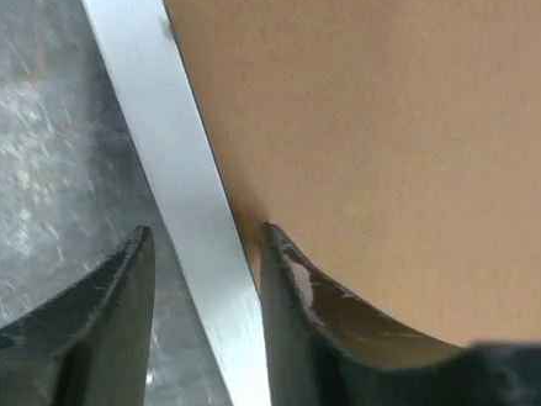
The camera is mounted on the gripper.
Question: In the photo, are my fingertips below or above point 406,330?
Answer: above

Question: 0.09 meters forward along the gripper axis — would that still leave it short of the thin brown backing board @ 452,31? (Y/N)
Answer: N

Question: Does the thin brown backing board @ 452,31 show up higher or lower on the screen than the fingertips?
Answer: higher

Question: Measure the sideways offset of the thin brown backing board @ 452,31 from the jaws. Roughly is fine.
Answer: right: 7 centimeters

